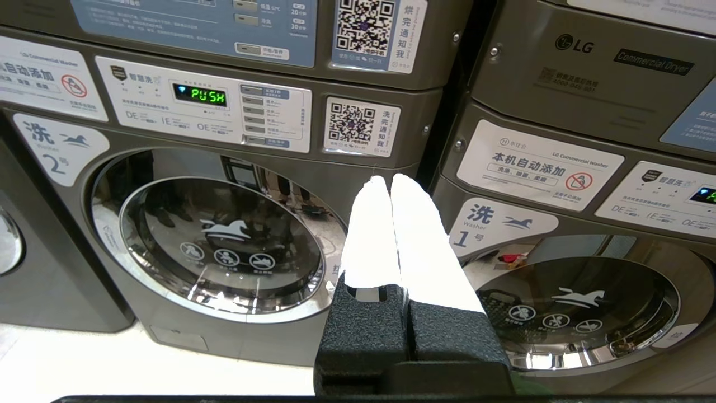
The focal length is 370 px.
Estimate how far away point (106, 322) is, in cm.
110.0
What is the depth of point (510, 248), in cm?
61.8
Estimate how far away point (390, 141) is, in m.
0.53
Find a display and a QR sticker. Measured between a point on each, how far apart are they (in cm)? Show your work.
Display: pixel (202, 95), depth ≈ 48.8 cm
QR sticker: pixel (361, 122), depth ≈ 50.8 cm
Gap in the image plane ≈ 21.5 cm
Depth gap = 50.8 - 48.8 = 2.0 cm
Total distance = sqrt(gap in the image plane^2 + depth gap^2) = sqrt(21.5^2 + 2.0^2) = 21.6 cm
